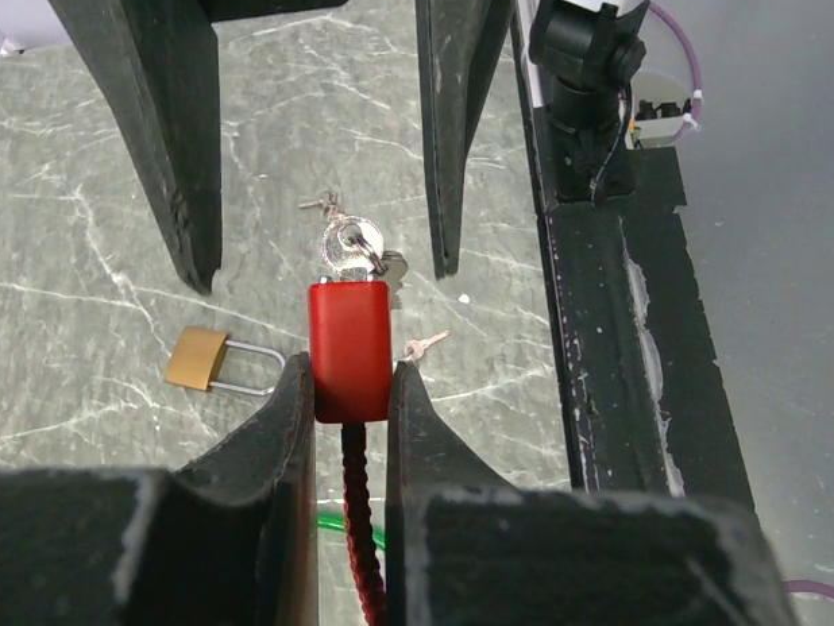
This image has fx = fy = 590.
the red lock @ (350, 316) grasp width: 1.7 cm
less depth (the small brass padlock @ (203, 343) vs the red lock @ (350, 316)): The red lock
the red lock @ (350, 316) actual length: 3.0 cm
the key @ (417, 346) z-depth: 52.1 cm
